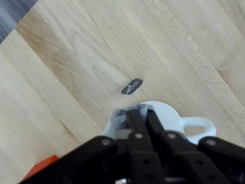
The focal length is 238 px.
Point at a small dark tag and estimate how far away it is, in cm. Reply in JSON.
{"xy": [132, 86], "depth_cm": 31.4}
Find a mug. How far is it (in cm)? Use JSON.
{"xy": [166, 112], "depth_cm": 28.4}
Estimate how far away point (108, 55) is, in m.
0.31
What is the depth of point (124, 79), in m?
0.31
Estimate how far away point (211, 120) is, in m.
0.30
